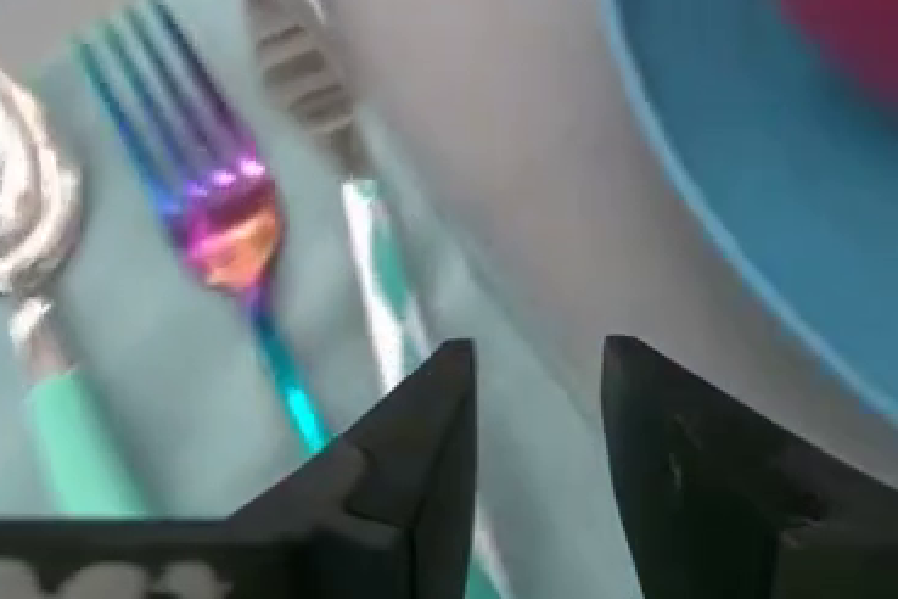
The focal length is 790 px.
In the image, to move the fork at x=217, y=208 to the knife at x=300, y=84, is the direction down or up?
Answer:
up
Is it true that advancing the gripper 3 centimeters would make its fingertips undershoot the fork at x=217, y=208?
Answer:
yes
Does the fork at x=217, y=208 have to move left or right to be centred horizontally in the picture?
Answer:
right
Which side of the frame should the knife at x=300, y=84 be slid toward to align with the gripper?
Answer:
right
